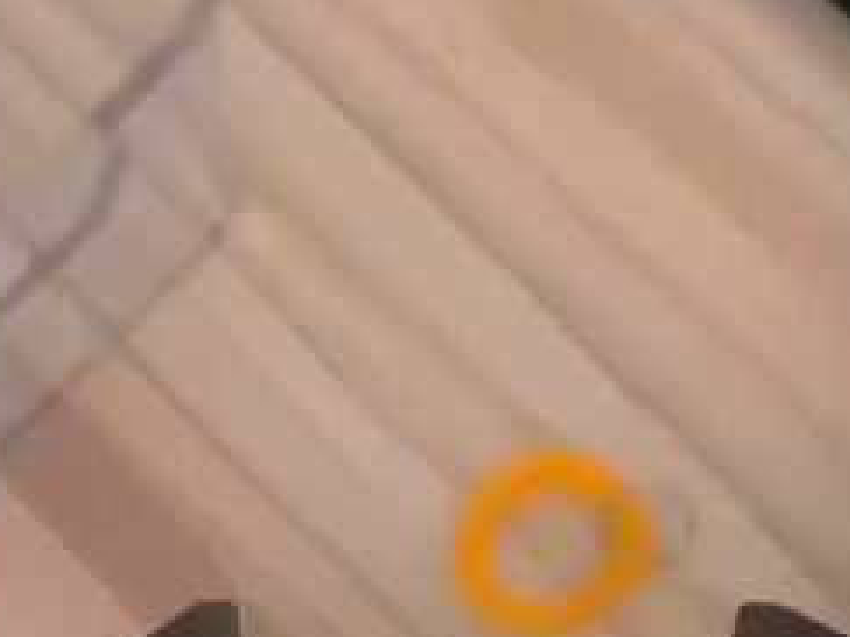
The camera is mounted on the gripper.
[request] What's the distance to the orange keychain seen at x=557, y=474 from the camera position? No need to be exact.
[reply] 0.32 metres
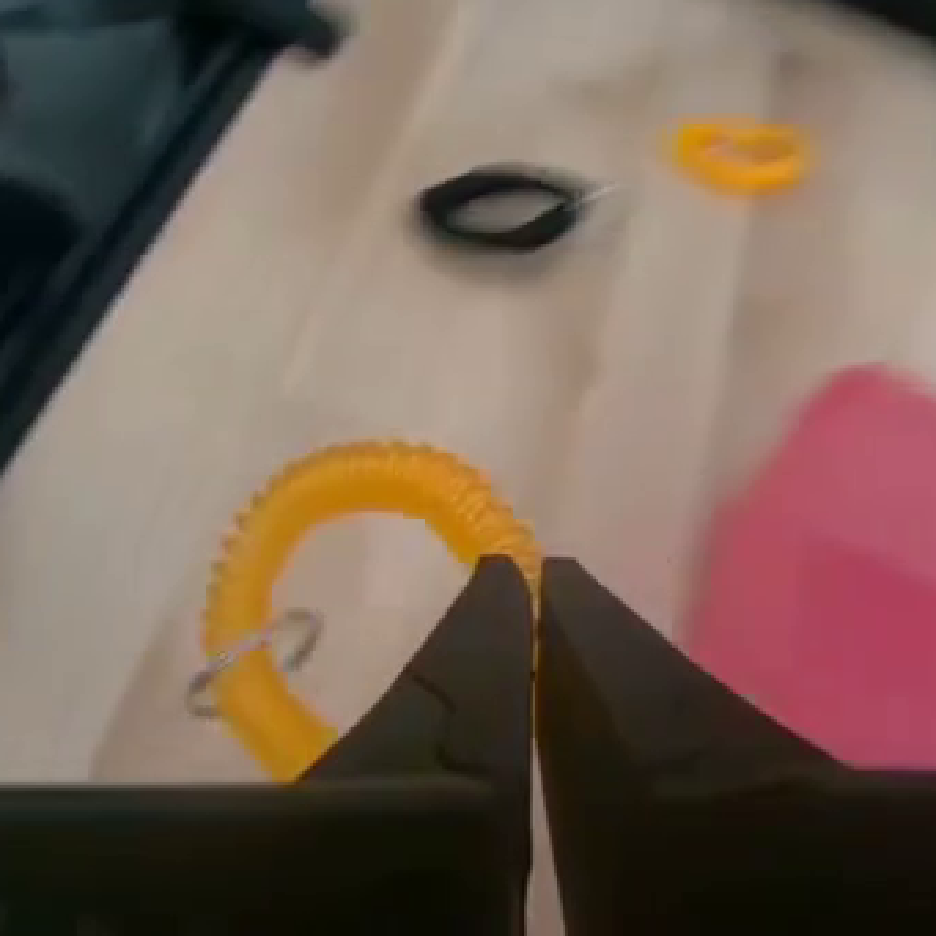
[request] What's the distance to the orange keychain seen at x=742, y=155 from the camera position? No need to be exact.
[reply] 0.36 metres
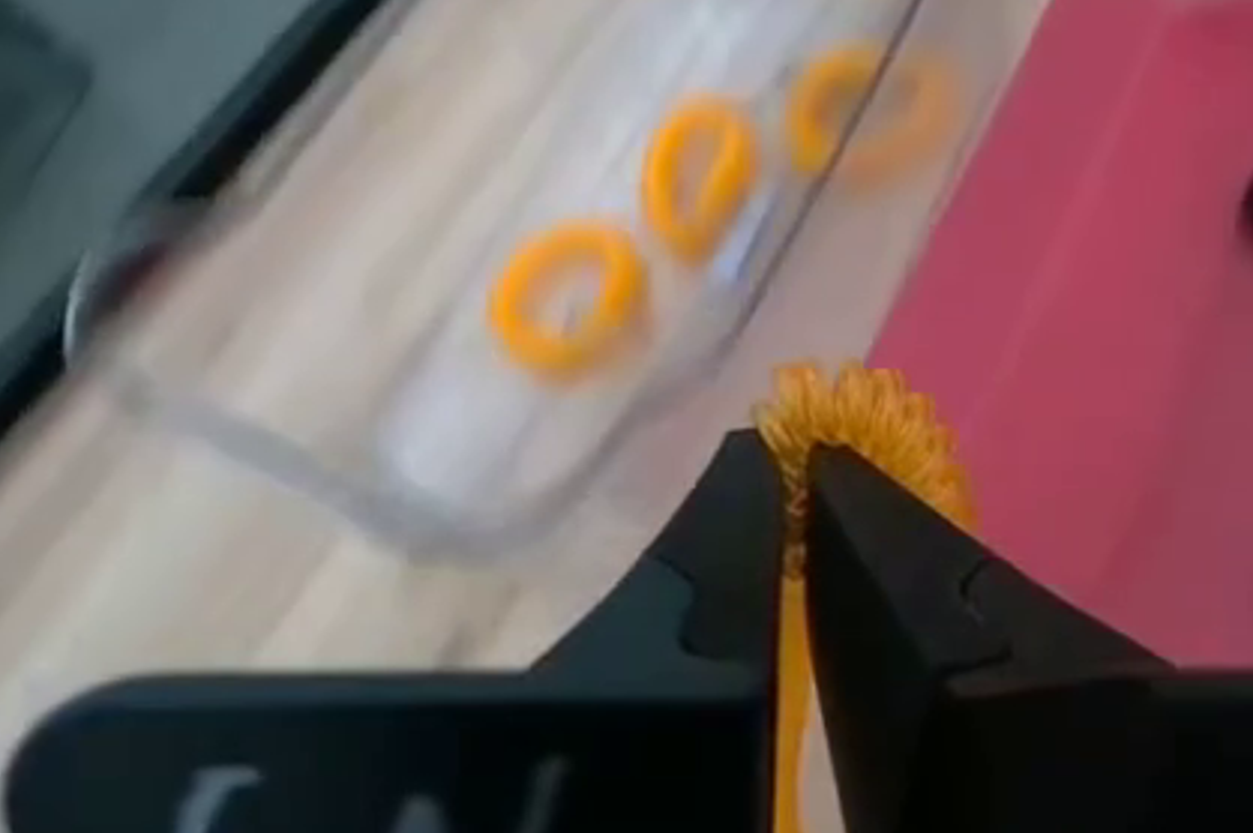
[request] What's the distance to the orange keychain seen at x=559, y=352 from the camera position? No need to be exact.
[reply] 0.31 metres
